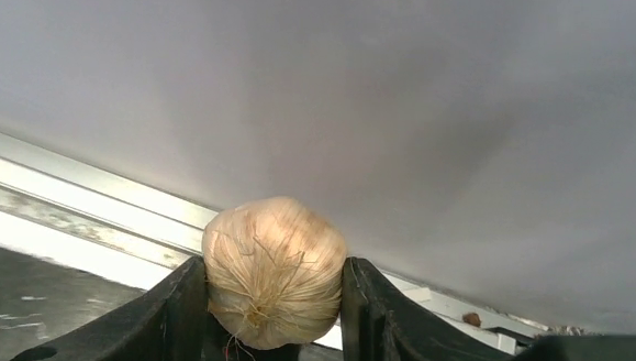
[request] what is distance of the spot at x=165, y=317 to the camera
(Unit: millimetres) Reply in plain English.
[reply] Roughly 92 millimetres from the viewpoint.
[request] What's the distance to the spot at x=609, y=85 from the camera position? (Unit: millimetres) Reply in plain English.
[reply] Roughly 99 millimetres.
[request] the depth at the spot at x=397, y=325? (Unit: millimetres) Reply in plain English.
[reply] Maybe 87 millimetres.
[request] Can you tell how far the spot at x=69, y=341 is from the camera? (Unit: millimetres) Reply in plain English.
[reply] Estimated at 79 millimetres.
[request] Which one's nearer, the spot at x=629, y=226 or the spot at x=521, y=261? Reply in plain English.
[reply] That would be the spot at x=629, y=226.
